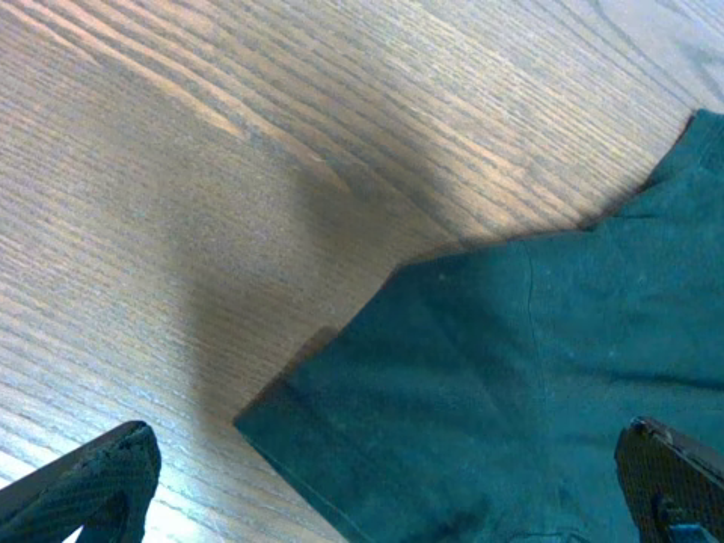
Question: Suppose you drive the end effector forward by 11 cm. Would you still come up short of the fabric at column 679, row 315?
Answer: Yes.

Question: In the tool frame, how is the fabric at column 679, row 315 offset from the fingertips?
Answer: Move 19 cm right, 9 cm down and 20 cm forward.

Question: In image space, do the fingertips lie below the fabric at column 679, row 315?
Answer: Yes.

